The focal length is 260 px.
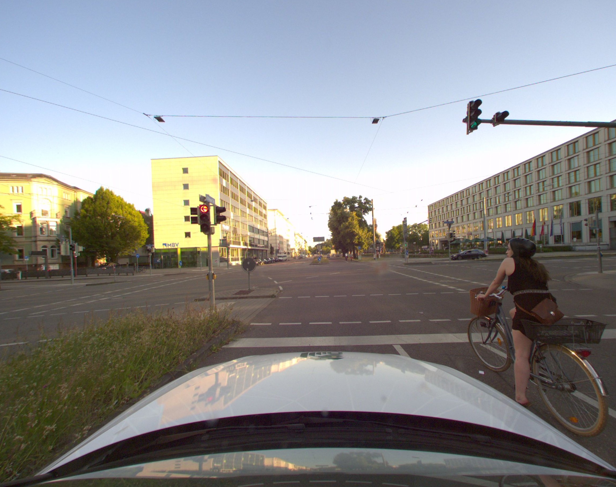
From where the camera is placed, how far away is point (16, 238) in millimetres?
45609

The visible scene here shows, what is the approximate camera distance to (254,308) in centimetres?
766

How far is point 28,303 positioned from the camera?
512 inches

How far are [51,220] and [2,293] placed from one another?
38.8 meters

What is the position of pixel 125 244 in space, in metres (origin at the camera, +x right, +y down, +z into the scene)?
(-34.95, 0.38, 51.39)

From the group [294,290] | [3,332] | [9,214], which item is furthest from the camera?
[9,214]

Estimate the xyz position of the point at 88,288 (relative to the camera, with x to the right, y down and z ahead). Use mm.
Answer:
(-15215, 3096, 18576)

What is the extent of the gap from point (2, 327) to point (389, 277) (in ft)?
52.6

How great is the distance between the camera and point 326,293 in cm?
1046

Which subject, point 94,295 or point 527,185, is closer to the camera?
point 94,295

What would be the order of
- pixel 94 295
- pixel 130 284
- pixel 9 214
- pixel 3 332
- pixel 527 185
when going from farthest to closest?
1. pixel 527 185
2. pixel 9 214
3. pixel 130 284
4. pixel 94 295
5. pixel 3 332

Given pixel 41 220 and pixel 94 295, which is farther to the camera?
pixel 41 220

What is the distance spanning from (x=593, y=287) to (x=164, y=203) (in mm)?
61991

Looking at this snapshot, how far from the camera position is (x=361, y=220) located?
68.1 metres

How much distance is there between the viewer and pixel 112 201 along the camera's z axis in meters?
49.8

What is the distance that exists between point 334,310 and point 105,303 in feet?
33.3

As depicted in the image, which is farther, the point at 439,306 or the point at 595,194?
the point at 595,194

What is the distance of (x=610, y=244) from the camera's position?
45.3 metres

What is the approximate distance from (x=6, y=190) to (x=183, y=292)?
183ft

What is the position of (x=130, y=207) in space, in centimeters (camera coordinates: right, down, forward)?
(-3457, -686, 5245)

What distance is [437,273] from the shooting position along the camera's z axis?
16888mm

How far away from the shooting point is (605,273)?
43.4 ft

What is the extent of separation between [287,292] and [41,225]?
56677 millimetres
